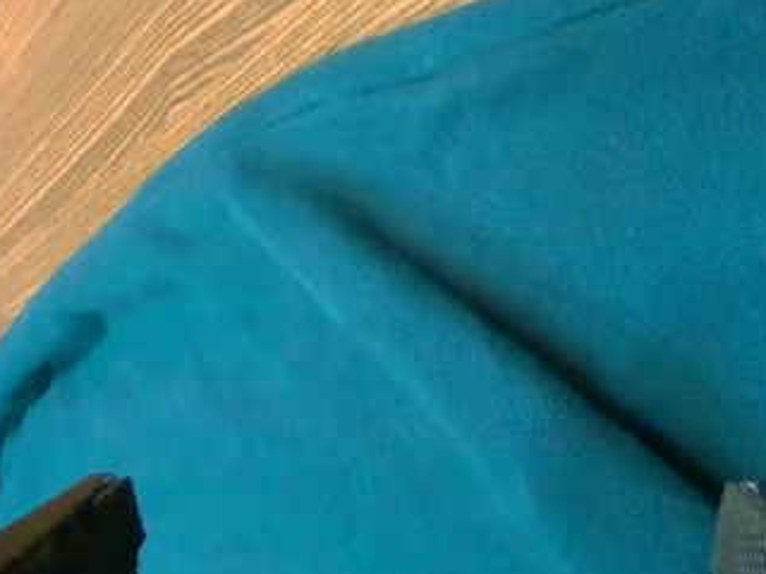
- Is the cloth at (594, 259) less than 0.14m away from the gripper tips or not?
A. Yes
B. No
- A. Yes
